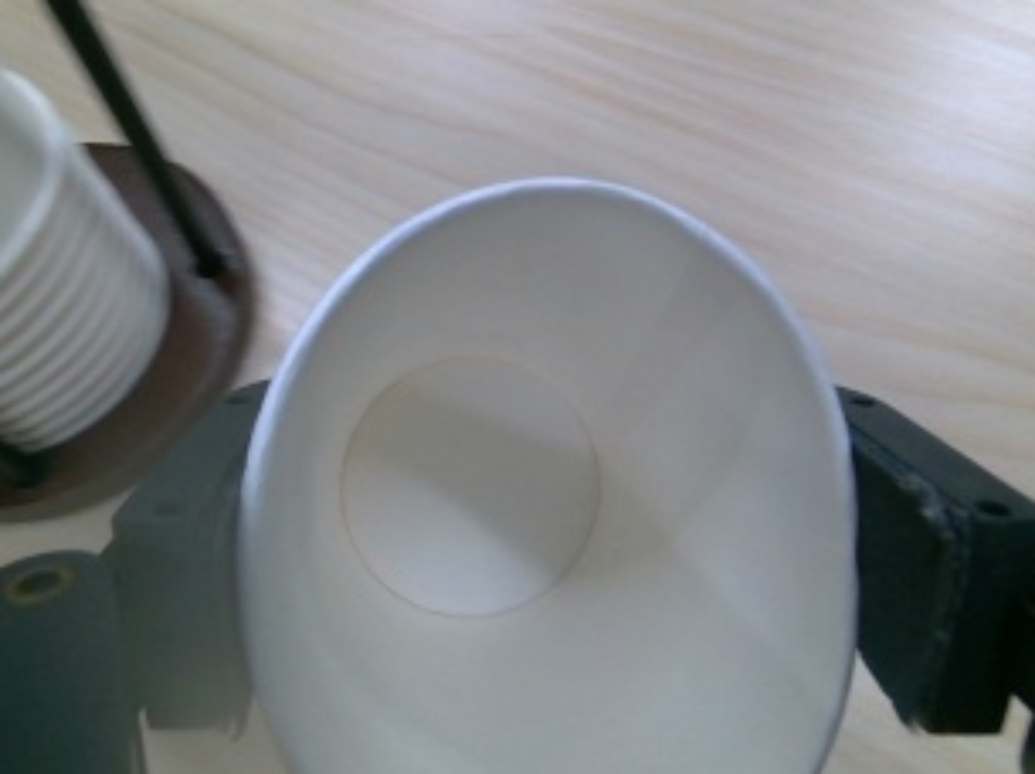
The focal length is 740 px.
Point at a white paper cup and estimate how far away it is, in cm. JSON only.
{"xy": [548, 527], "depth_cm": 13.3}
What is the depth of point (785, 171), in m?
0.208
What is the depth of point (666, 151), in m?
0.212
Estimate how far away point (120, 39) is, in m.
0.243
